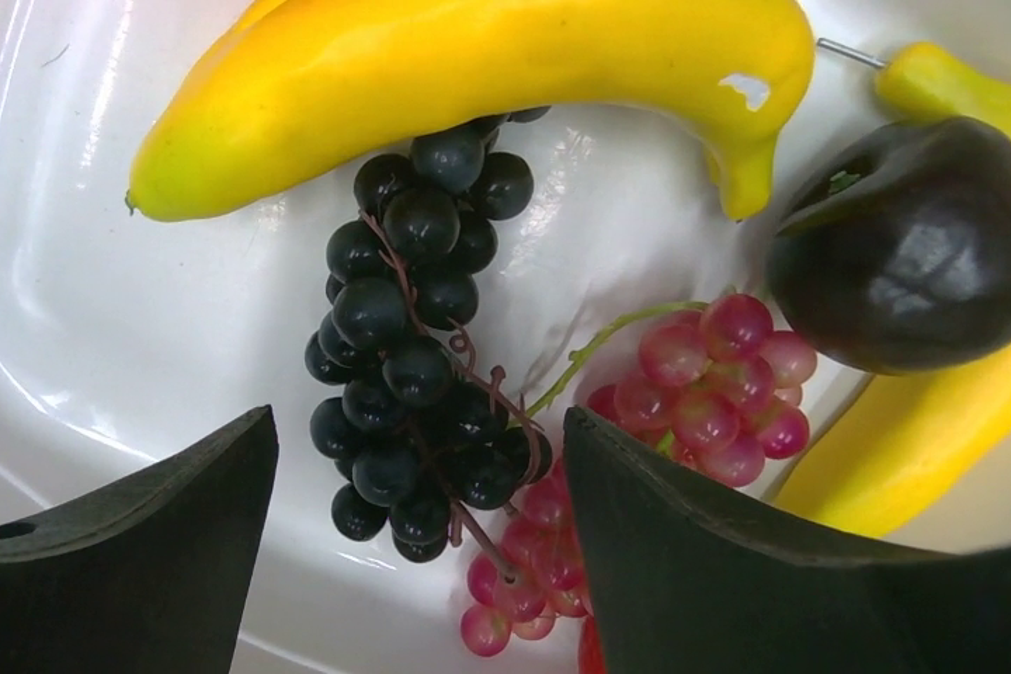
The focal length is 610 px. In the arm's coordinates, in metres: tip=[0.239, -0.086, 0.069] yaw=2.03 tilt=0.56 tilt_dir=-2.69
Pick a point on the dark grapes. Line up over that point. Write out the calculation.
Dark grapes: pixel (420, 367)
Spot straight below the gripper: (418, 414)
Gap right in the picture ≈ 0.001 m
Gap up in the picture ≈ 0.013 m
Picture right, in the arm's axes = (cos(yaw), sin(yaw)) = (cos(2.03), sin(2.03)) = (-0.443, 0.896)
Picture up, in the arm's axes = (-sin(yaw), cos(yaw)) = (-0.896, -0.443)
Move = gap right × picture right + gap up × picture up = 0.001 × (-0.443, 0.896) + 0.013 × (-0.896, -0.443) = (-0.012, -0.005) m
Target = tip + move = (0.239, -0.086) + (-0.012, -0.005) = (0.227, -0.091) m
Length of the move = √((-0.012)² + (-0.005)²) = 0.013 m
Lined up before moving (within 0.02 m)? 0.013 < 0.02, so yes
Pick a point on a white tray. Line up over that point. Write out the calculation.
White tray: pixel (83, 281)
Spot straight below the gripper: (418, 414)
Gap right in the picture ≈ -0.103 m
Gap up in the picture ≈ 0.025 m
Picture right, in the arm's axes = (cos(yaw), sin(yaw)) = (cos(2.03), sin(2.03)) = (-0.443, 0.896)
Picture up, in the arm's axes = (-sin(yaw), cos(yaw)) = (-0.896, -0.443)
Move = gap right × picture right + gap up × picture up = -0.103 × (-0.443, 0.896) + 0.025 × (-0.896, -0.443) = (0.023, -0.103) m
Target = tip + move = (0.239, -0.086) + (0.023, -0.103) = (0.262, -0.189) m
Length of the move = √(0.023² + (-0.103)²) = 0.106 m
Lined up before moving (within 0.02 m)? 0.106 ≥ 0.02, so no
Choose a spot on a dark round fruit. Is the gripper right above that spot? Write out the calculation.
Dark round fruit: pixel (912, 246)
Spot straight below the gripper: (418, 414)
Gap right in the picture ≈ 0.113 m
Gap up in the picture ≈ 0.042 m
Picture right, in the arm's axes = (cos(yaw), sin(yaw)) = (cos(2.03), sin(2.03)) = (-0.443, 0.896)
Picture up, in the arm's axes = (-sin(yaw), cos(yaw)) = (-0.896, -0.443)
Move = gap right × picture right + gap up × picture up = 0.113 × (-0.443, 0.896) + 0.042 × (-0.896, -0.443) = (-0.088, 0.083) m
Target = tip + move = (0.239, -0.086) + (-0.088, 0.083) = (0.151, -0.003) m
Length of the move = √((-0.088)² + 0.083²) = 0.121 m
Lined up (within 0.02 m)? 0.121 ≥ 0.02, so no
